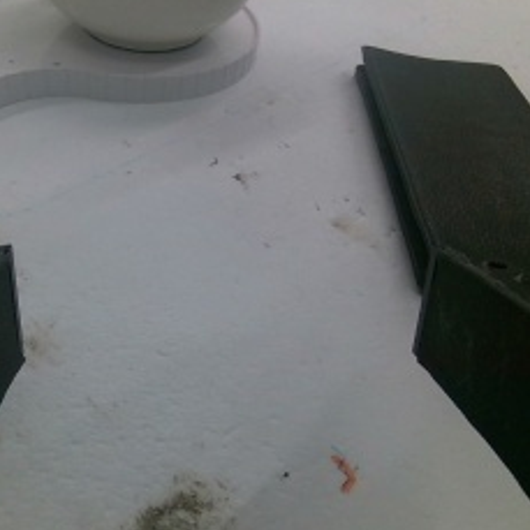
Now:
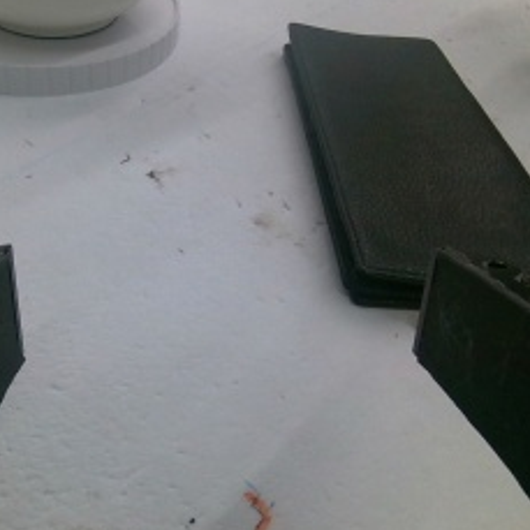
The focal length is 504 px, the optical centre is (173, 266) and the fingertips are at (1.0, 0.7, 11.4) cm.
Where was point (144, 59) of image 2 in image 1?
[228, 73]
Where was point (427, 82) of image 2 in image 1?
[495, 104]
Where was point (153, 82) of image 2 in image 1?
[236, 95]
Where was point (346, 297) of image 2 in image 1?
[419, 295]
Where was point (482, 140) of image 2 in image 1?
out of view
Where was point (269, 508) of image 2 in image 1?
[354, 470]
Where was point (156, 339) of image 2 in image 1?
[248, 319]
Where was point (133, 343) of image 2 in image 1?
[227, 322]
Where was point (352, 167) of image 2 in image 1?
[426, 178]
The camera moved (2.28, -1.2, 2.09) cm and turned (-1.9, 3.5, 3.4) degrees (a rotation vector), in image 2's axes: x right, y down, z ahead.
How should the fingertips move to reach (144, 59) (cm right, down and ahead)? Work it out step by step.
Same point in image 1: (228, 73)
Lens distortion: small
With the camera's turn undone = (228, 73) rotated by (1.9, -3.5, -3.4) degrees = (185, 52)
Parallax in x = 185 − 144 = 41 px
Pixels from centre = 185 − 173 = 12 px
Depth = (focal length × move right − pixels from centre × move ahead) ÷ parallax = (504 × 2.28 − 12 × 2.09) ÷ 41 = (1149.12 − 25.08) ÷ 41 = 1124.04 ÷ 41 = 27.4 cm
Right of the camera = (x − centre x) × depth ÷ focal length = (144 − 173) × 27.4 ÷ 504 = -1.6 cm
Down from the camera = (y − centre y) × depth ÷ focal length = (59 − 266) × 27.4 ÷ 504 = -11.3 cm
Offset = (right, down, depth) − fingertips = (-1.6, -11.3, 27.4) − (1.0, 0.7, 11.4) = (-2.6, -12.0, 16.0) cm
Would the fingertips close on that exact spot? no
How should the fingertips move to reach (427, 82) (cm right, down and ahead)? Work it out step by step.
Same point in image 1: (495, 104)
Lens distortion: small, but there's too little parallax to triangulate reliably
Estimated depth ≈ 26.4 cm
Right of the camera = (x − centre x) × depth ÷ focal length = (427 − 173) × 26.4 ÷ 504 = 13.3 cm
Down from the camera = (y − centre y) × depth ÷ focal length = (82 − 266) × 26.4 ÷ 504 = -9.6 cm
Offset = (right, down, depth) − fingertips = (13.3, -9.6, 26.4) − (1.0, 0.7, 11.4) = (12.3, -10.3, 15.0) cm
Would the fingertips close on that exact spot? no
